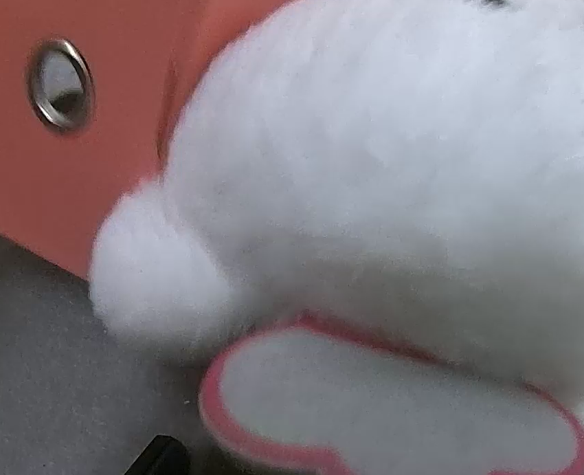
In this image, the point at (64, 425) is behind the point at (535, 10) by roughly 0.069 metres.
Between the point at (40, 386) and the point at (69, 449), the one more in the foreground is the point at (69, 449).
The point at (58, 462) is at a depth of 0.110 metres.
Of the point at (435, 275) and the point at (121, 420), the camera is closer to the point at (435, 275).
